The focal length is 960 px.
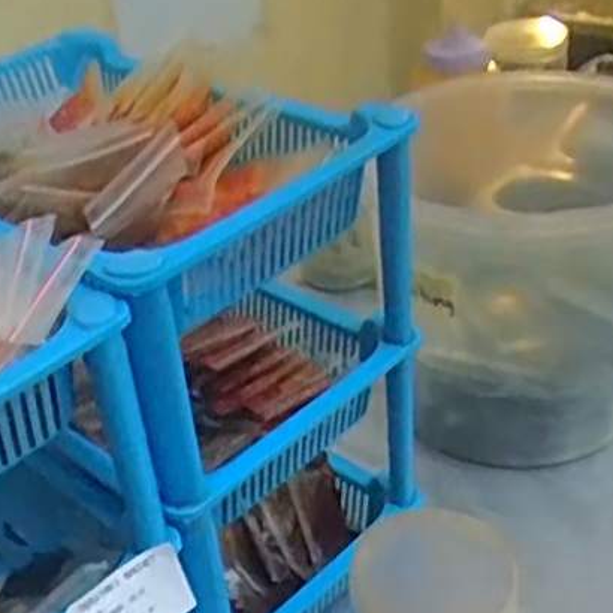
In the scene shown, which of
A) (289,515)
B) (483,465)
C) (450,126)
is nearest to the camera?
(289,515)

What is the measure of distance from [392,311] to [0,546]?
0.882 feet

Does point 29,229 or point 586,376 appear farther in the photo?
point 586,376

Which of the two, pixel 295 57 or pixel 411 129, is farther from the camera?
pixel 295 57

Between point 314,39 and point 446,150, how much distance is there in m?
0.609

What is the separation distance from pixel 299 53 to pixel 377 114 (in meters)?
1.048

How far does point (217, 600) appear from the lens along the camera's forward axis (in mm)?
524

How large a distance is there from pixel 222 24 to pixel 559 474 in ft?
2.170

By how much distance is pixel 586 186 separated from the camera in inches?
36.08

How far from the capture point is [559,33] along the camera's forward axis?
41.79 inches

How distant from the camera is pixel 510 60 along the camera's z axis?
1.163m

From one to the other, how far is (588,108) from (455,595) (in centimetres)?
47.6

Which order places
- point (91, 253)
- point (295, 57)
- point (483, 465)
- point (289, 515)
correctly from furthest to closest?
point (295, 57) → point (483, 465) → point (289, 515) → point (91, 253)

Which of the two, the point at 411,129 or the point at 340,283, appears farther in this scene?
the point at 340,283

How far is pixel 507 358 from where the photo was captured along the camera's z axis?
0.691 metres

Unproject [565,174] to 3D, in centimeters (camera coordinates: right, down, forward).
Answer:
(25.0, -12.7, 94.3)

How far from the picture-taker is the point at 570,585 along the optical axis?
2.132ft

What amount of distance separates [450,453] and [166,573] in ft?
1.182

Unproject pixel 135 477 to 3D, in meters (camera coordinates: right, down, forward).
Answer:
(-0.083, 0.083, 0.454)

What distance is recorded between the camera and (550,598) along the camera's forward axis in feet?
2.108

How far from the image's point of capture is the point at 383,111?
49.2cm

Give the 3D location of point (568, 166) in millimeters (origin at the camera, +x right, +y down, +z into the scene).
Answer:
(250, -133, 934)

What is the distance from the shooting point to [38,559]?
1.776 feet
